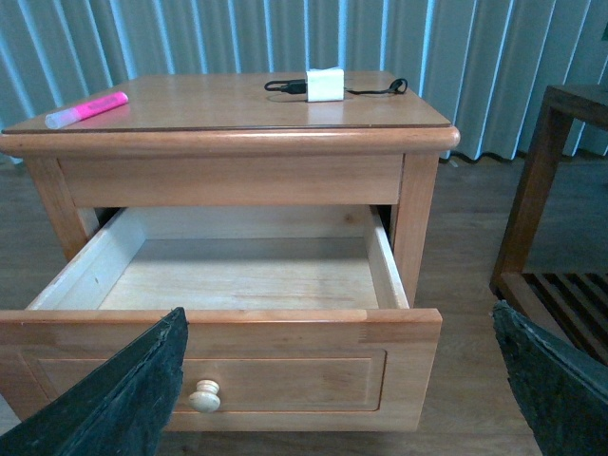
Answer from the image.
From the current fingertip position, the drawer at (309, 337) is reached by moving 0.2 inches left, 5.4 inches down and 5.0 inches forward.
Measured from the camera, the pink marker is 16.5 inches away.
I need to move sideways to line up with the pink marker, and the move is 10.1 inches left.
